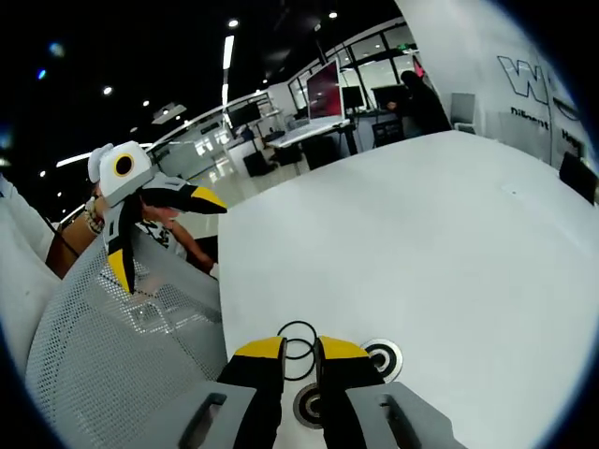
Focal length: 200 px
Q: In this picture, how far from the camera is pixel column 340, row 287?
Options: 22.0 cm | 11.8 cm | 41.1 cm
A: 22.0 cm
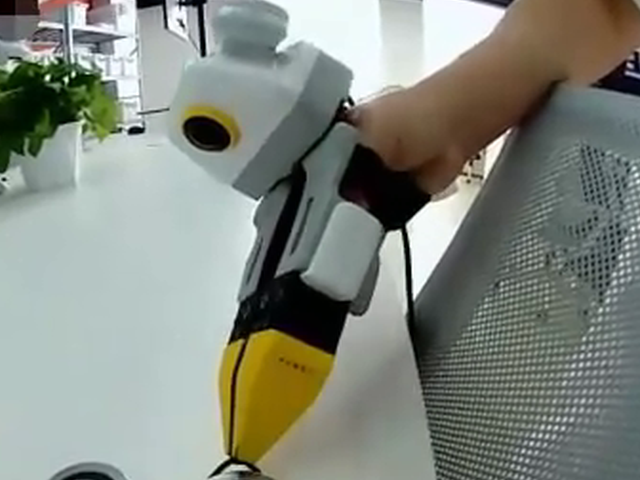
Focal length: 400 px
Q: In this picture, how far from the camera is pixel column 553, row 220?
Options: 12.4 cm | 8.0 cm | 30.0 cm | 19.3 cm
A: 19.3 cm
